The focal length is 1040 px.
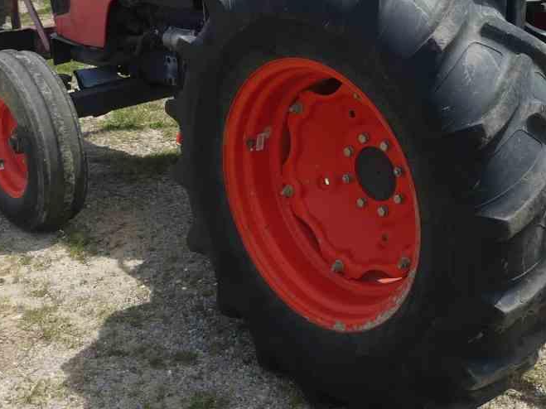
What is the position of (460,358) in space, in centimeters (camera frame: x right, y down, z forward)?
(45, 37, 253)

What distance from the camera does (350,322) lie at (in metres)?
2.90

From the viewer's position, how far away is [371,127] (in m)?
2.93

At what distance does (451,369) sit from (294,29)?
0.94 meters

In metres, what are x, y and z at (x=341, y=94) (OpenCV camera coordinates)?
(0.20, -0.31, 2.99)

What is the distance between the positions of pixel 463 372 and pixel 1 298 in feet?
6.32

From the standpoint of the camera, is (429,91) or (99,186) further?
(99,186)

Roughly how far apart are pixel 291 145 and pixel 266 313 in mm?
499

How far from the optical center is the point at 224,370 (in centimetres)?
325

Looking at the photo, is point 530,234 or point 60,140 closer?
point 530,234

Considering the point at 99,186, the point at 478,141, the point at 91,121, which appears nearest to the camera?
the point at 478,141

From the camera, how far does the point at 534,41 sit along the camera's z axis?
95.0 inches

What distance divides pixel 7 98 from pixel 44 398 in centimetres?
149

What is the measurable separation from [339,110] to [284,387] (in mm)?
825

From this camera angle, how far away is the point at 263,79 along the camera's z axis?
9.55ft

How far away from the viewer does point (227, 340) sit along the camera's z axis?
11.3 ft

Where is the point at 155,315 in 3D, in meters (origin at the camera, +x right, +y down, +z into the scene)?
(-0.39, 0.36, 3.64)

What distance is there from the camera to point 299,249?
10.5 feet

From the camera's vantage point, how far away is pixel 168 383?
10.5 ft

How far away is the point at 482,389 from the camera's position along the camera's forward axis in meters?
2.60

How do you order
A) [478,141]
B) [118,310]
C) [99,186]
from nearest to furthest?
1. [478,141]
2. [118,310]
3. [99,186]

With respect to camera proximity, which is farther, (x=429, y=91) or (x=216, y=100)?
(x=216, y=100)

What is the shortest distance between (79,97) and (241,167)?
1696 millimetres
